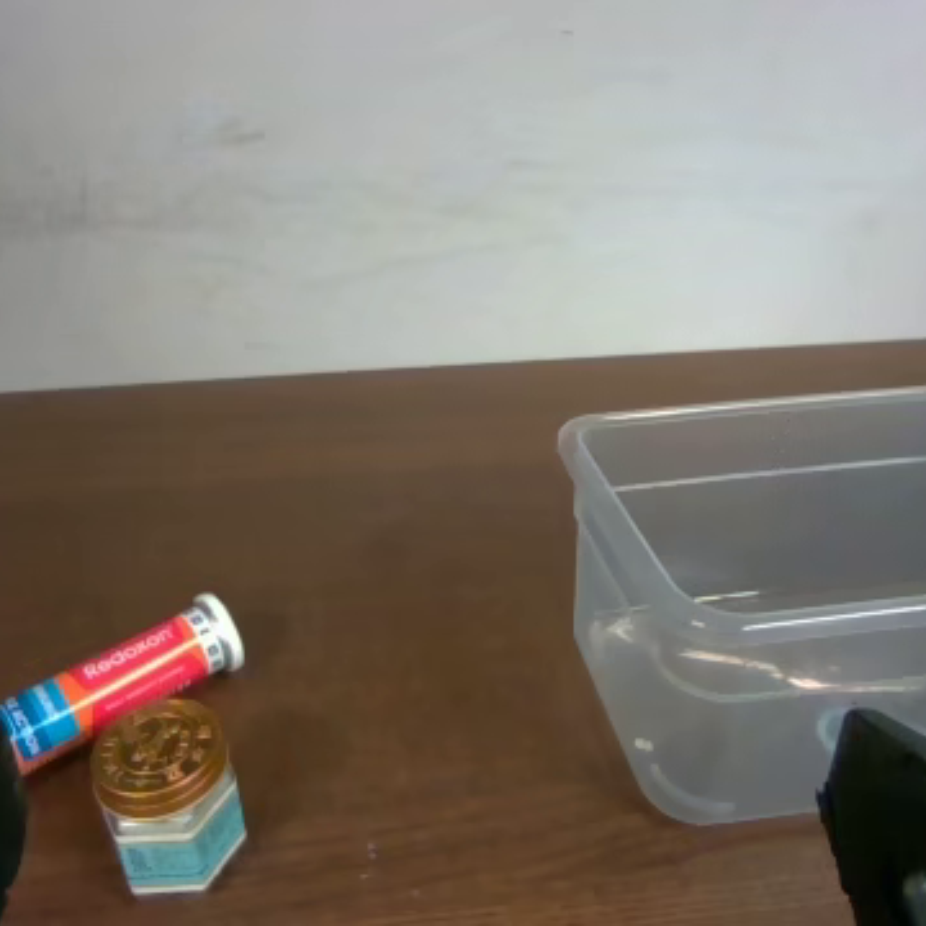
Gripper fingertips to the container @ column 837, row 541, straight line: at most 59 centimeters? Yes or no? Yes.
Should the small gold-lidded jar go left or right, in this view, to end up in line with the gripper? right
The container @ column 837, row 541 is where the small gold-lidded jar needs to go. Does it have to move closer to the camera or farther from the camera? farther
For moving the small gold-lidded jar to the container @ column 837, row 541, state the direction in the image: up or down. up
